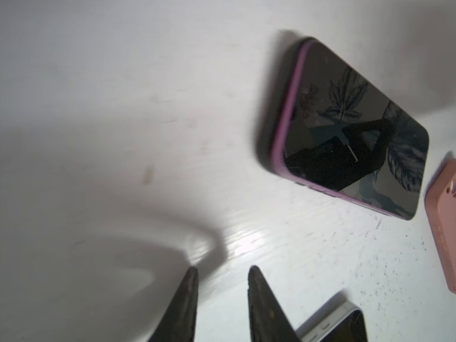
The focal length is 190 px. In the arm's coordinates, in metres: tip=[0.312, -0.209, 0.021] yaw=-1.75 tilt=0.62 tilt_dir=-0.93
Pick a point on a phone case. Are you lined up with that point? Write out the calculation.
Phone case: pixel (451, 200)
Where the gripper would land if it went straight down: (212, 266)
Gap right in the image: about 0.281 m
Gap up in the image: about 0.008 m
Image right, in the arm's axes = (cos(yaw), sin(yaw)) = (cos(-1.75), sin(-1.75)) = (-0.178, -0.984)
Image up, in the arm's axes = (-sin(yaw), cos(yaw)) = (0.984, -0.178)
Move = gap right * image right + gap up * image up = 0.281 * (-0.178, -0.984) + 0.008 * (0.984, -0.178) = (-0.042, -0.278) m
New position = tip + move = (0.312, -0.209) + (-0.042, -0.278) = (0.270, -0.487) m
Length of the move = sqrt((-0.042)^2 + (-0.278)^2) = 0.281 m
Lined up (within 0.02 m)? 0.281 >= 0.02, so no
